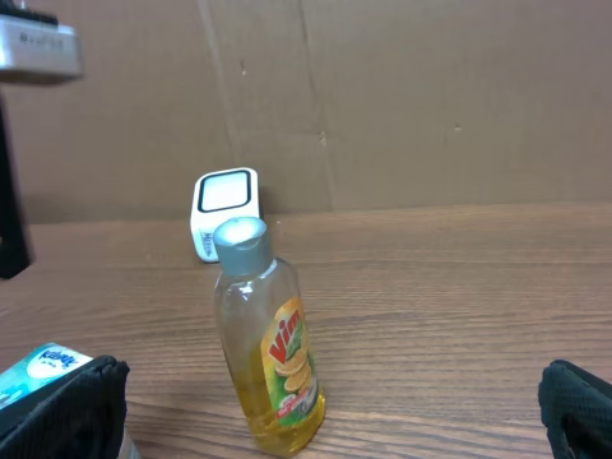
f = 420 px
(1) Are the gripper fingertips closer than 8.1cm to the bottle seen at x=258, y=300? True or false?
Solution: false
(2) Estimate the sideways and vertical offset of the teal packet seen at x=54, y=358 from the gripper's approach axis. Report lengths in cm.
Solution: left 16.2cm, down 9.1cm
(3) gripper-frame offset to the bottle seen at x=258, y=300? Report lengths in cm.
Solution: left 5.0cm, down 6.7cm, forward 12.9cm
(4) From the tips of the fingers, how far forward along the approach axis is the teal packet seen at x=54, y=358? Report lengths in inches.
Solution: 4.1in
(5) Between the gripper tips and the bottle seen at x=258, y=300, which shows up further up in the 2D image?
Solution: the bottle seen at x=258, y=300
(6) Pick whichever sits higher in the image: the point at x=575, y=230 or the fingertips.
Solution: the point at x=575, y=230
